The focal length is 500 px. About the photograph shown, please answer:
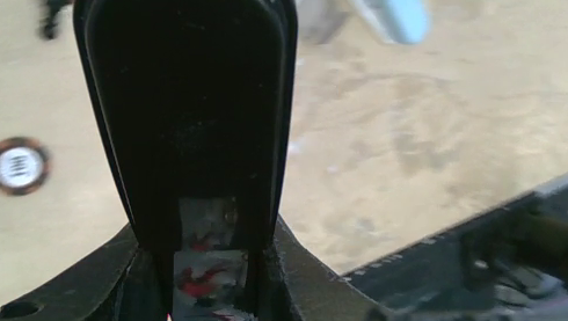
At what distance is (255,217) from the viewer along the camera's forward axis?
0.080m

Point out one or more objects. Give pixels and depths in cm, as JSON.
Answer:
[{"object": "stapler", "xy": [189, 41], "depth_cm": 5.3}]

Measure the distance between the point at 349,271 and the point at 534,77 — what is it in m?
0.302

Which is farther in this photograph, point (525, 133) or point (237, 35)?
point (525, 133)

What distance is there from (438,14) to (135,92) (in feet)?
1.529

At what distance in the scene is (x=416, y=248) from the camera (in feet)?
1.744

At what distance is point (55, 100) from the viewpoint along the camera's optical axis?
1.047 feet

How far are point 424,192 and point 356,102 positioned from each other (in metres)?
0.135

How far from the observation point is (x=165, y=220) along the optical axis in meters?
0.080

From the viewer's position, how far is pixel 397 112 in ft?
1.568

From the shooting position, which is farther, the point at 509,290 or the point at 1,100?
the point at 509,290

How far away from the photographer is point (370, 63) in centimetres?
44.8

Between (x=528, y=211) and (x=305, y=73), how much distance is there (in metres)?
0.346

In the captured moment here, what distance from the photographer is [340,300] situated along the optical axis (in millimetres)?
79

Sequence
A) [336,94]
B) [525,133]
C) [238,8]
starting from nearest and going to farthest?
[238,8], [336,94], [525,133]

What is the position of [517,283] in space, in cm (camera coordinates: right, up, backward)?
(26.0, -13.6, -58.8)

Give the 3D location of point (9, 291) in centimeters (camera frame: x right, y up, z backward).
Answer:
(-19.0, -9.1, -33.5)

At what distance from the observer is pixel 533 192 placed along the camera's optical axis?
0.617m
